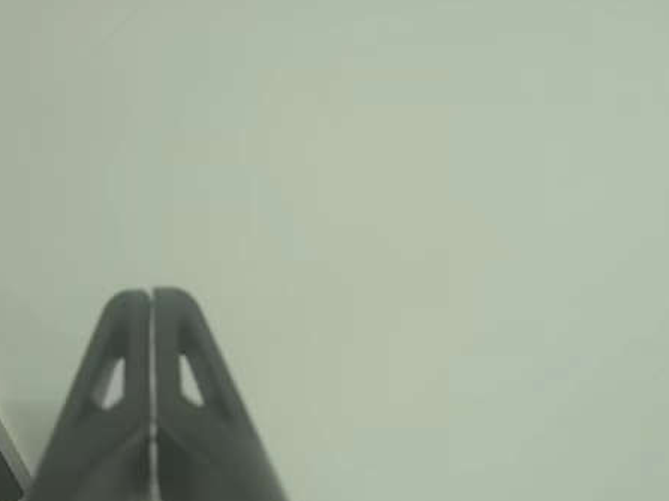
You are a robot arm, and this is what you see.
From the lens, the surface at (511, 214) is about seventy-three centimetres away.
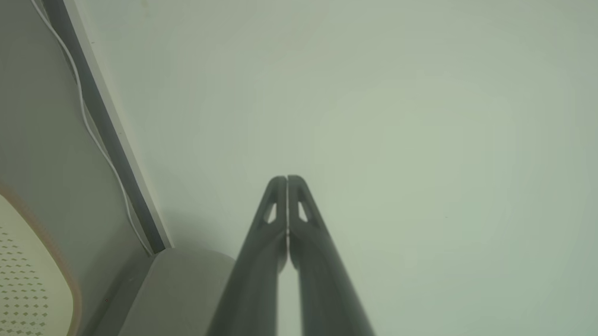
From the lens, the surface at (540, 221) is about eighty centimetres away.
